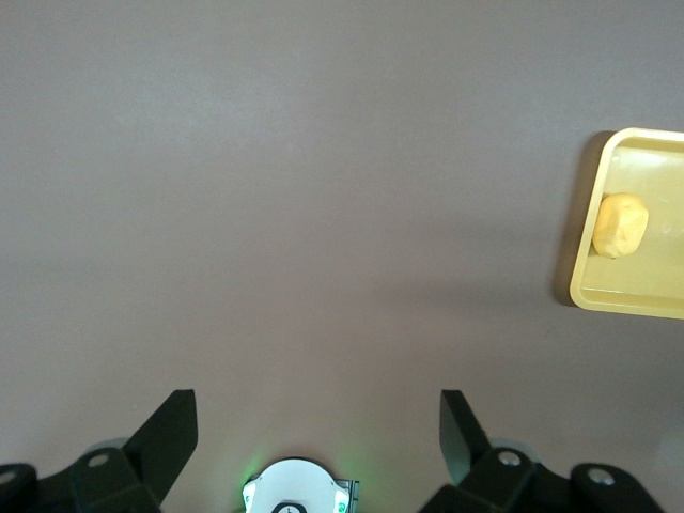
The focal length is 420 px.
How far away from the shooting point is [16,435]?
0.72 m

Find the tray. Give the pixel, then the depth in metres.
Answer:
(632,299), 0.624 metres

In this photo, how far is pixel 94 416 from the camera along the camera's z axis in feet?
2.31

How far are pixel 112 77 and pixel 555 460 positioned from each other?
35.89 inches

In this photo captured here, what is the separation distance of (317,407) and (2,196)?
23.14 inches

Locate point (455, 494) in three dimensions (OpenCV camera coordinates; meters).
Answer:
(0.023, 0.048, 0.085)

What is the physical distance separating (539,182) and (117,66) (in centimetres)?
62.1

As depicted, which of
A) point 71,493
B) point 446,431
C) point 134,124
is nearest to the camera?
point 71,493

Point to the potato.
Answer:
(620, 224)

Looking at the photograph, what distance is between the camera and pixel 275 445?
2.316ft

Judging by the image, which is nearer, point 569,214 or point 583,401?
point 569,214

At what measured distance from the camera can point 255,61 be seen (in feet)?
1.86

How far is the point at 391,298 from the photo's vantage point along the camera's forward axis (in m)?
0.64

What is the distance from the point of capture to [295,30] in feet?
1.83

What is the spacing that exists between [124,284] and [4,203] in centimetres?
21.2

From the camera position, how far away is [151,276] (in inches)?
25.38

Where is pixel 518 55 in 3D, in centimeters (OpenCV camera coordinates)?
(23.6, -28.0, 55.9)

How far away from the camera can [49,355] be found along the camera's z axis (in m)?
0.68

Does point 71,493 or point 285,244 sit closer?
point 71,493
